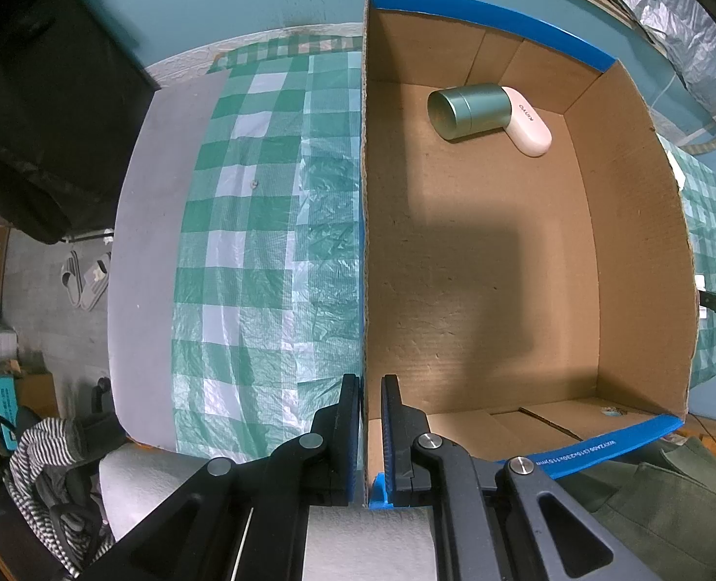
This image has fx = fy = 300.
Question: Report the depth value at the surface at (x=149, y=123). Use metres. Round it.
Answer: About 0.24m from the camera.

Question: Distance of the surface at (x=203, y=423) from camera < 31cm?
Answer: Yes

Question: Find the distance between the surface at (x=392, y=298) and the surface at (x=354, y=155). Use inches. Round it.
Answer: ~5in

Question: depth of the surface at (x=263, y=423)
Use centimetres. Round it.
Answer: Close to 21cm.

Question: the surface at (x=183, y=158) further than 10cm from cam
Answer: Yes

